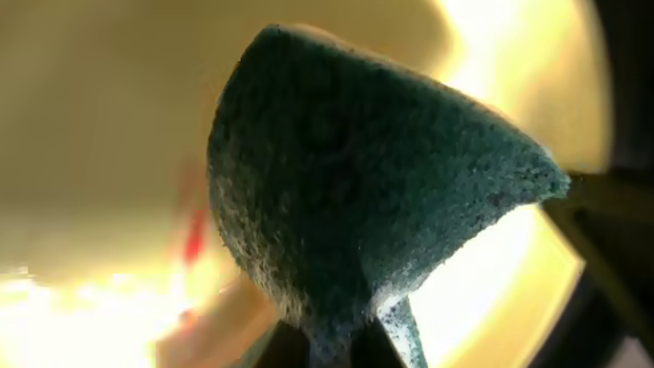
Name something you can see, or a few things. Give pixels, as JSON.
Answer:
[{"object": "green sponge", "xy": [352, 186]}]

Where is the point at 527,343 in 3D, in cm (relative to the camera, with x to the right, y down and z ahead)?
(8.7, 6.9, 18.8)

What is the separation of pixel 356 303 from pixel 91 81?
0.07m

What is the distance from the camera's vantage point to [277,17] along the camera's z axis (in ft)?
0.34

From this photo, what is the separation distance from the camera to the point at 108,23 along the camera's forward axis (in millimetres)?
90

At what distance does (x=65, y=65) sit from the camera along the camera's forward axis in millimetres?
89

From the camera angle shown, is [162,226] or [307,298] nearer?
[307,298]

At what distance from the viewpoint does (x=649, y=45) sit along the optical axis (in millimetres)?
167

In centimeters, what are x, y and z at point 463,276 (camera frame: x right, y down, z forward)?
(5.3, 3.6, 16.8)

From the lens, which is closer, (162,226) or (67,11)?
(67,11)

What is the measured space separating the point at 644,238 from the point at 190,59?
15.1cm

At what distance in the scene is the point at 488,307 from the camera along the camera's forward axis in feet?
0.59

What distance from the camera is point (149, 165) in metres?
0.10

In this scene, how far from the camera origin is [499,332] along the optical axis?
0.608ft

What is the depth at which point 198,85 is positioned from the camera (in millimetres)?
102

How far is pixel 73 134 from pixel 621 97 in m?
0.19

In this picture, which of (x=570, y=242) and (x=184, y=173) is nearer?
(x=184, y=173)

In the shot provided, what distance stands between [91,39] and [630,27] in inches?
7.13
